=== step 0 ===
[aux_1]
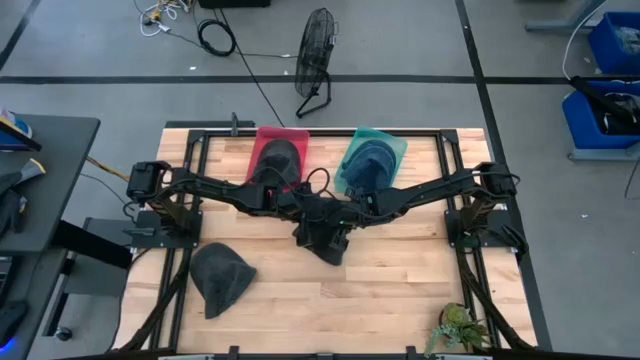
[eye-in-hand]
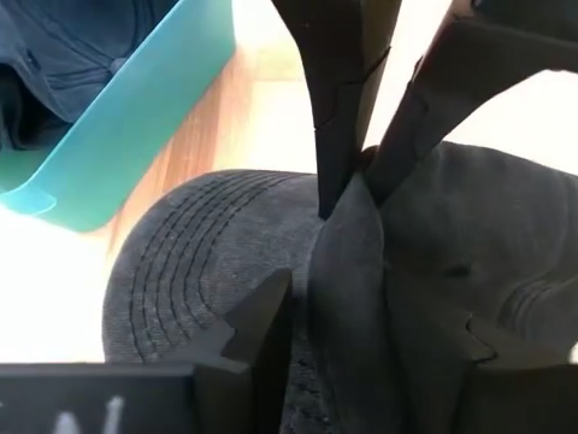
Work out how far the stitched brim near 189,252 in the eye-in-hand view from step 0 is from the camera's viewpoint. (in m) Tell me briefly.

0.132 meters from the camera.

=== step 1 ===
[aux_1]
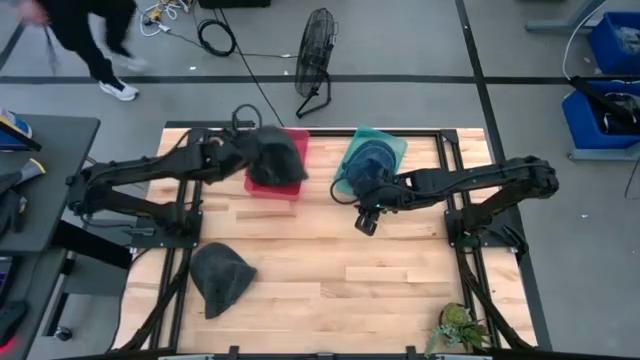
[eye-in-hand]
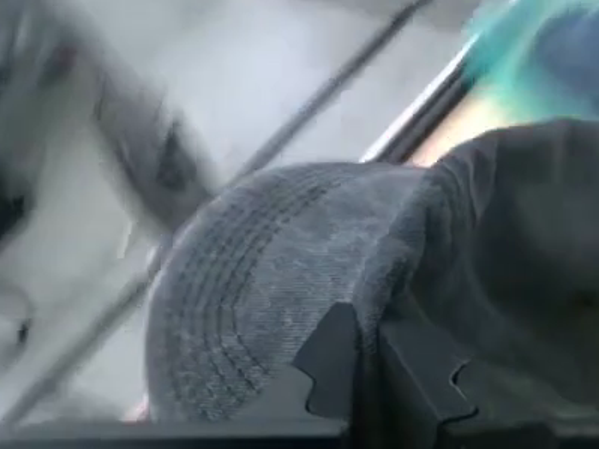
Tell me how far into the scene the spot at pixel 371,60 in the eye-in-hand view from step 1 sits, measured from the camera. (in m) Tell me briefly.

I'd estimate 2.066 meters.

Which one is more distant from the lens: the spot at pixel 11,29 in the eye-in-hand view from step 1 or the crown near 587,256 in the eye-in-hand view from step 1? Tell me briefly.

The spot at pixel 11,29 in the eye-in-hand view from step 1 lies farther out.

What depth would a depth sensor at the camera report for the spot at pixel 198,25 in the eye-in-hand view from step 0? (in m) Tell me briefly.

It's 0.218 meters away.

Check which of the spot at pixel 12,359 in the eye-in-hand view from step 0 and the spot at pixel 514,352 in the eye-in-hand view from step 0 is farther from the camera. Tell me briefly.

The spot at pixel 12,359 in the eye-in-hand view from step 0 is more distant.

